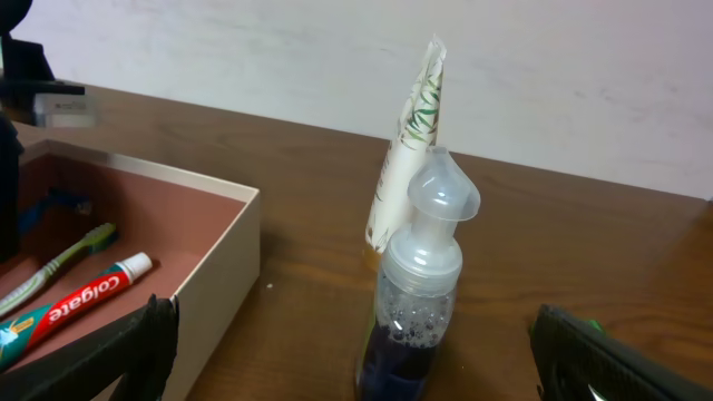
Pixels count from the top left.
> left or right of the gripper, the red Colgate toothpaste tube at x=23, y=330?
left
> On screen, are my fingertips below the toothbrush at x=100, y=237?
yes
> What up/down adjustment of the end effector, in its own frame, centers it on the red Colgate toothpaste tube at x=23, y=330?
4.0 inches down
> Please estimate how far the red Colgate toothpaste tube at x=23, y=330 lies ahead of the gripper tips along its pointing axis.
4.0 inches
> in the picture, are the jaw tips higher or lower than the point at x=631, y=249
lower
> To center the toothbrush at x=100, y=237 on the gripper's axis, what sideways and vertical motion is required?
8.5 inches left / 3.4 inches down
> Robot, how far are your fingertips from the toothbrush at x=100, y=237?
11.8 inches
